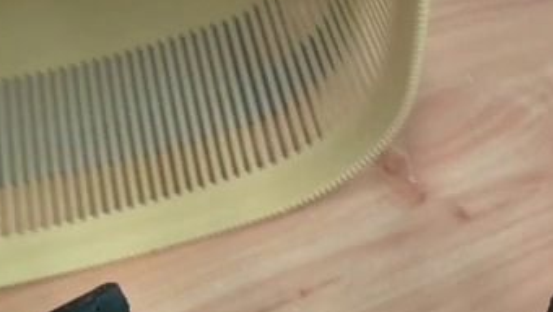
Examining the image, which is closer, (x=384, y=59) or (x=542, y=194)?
(x=384, y=59)

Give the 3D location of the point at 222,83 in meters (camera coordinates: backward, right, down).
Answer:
(-0.335, -0.024, -0.033)

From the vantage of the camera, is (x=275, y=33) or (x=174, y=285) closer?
(x=174, y=285)

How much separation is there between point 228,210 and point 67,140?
0.276ft

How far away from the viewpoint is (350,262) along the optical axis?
297mm

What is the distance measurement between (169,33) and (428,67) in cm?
12.6

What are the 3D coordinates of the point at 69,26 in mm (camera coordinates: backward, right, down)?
(-359, -100, -62)

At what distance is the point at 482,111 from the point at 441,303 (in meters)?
0.094

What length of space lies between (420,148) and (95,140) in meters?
0.148

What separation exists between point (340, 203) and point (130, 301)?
100 millimetres

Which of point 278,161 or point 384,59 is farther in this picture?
point 278,161

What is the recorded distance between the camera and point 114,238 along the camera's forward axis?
1.016 feet

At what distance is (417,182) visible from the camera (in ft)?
1.014

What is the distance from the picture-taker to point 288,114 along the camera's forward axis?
12.37 inches

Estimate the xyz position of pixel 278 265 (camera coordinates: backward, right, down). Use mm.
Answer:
(-301, 2, 47)

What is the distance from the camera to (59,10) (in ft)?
1.189

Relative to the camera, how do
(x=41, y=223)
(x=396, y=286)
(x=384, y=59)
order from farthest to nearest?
(x=41, y=223), (x=396, y=286), (x=384, y=59)

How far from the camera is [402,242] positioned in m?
0.297

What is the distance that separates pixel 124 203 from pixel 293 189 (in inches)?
2.97

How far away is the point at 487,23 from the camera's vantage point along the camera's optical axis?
1.121 feet

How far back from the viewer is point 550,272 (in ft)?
0.927

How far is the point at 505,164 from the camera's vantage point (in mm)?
307

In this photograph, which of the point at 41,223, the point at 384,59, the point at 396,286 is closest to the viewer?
the point at 384,59
